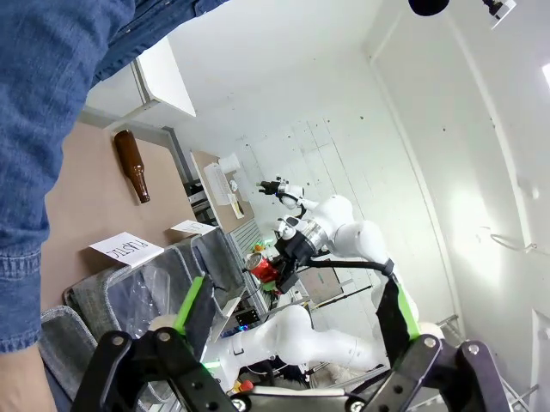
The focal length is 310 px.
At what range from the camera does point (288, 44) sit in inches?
108.64

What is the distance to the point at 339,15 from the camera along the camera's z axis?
2.445 metres

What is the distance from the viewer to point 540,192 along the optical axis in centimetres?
147.4

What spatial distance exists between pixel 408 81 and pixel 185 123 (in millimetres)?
2591

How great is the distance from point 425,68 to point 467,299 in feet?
8.539

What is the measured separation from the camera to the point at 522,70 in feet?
4.066

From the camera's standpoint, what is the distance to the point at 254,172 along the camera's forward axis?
361.6 cm

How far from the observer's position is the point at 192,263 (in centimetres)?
71.8

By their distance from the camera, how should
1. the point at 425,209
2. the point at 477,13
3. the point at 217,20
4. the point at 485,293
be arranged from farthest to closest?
the point at 425,209 > the point at 485,293 > the point at 217,20 > the point at 477,13

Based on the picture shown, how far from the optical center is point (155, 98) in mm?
1169

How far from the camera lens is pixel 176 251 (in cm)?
64.7

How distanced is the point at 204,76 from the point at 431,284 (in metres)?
3.527

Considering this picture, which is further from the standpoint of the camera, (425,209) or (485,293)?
(425,209)

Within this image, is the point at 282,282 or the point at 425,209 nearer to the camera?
the point at 282,282

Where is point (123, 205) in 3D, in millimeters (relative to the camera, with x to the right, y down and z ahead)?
(-359, -12, 681)

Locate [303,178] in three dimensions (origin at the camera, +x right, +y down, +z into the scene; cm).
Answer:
(33.1, -36.4, 355.2)

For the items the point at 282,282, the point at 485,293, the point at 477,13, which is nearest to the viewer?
the point at 282,282

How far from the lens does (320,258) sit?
2.838ft

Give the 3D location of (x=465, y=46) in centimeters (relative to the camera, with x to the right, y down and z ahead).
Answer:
(130.7, -112.6, 164.8)

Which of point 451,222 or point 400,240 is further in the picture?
point 400,240

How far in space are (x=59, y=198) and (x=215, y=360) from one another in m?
0.684

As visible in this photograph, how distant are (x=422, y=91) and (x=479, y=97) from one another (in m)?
0.819

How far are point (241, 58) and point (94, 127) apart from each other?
96.60 inches
